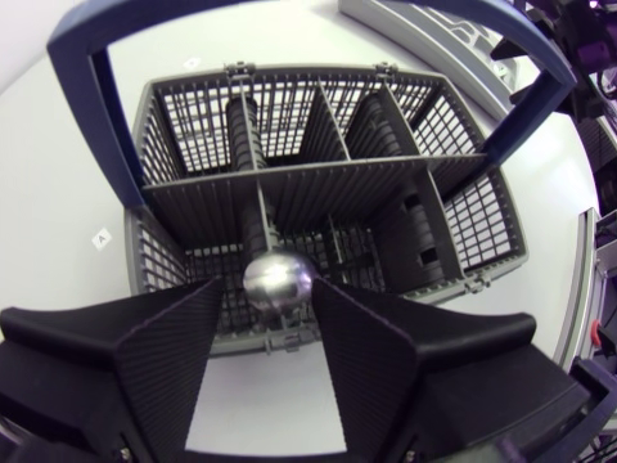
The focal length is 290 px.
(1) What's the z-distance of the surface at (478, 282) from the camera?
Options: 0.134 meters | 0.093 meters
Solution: 0.134 meters
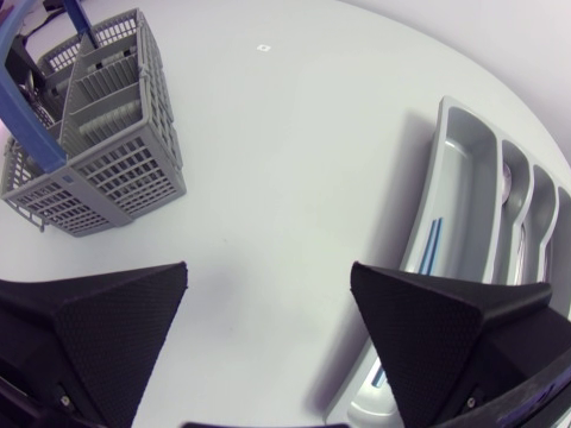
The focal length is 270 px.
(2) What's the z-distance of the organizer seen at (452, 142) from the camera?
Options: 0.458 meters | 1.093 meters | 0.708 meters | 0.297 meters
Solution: 0.297 meters
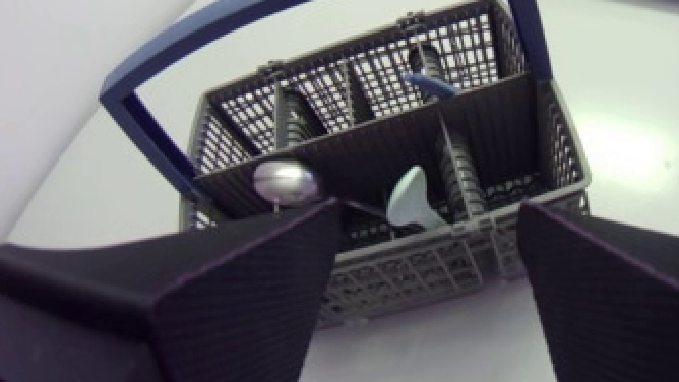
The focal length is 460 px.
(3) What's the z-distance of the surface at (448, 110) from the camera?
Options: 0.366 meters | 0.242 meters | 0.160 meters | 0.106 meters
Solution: 0.242 meters
